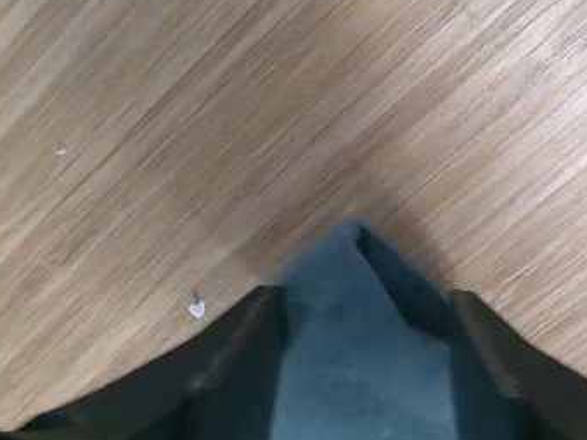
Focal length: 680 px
depth of point (219, 307) (meters):
0.160
point (537, 96) distance from lens (meters):
0.135
point (369, 342) → point (537, 96) length (meters):
0.065
d(point (341, 122), point (425, 222)) (meters):
0.029
distance from point (303, 193) to point (549, 56) (meters):
0.058
point (425, 222) range from camera (meters):
0.147
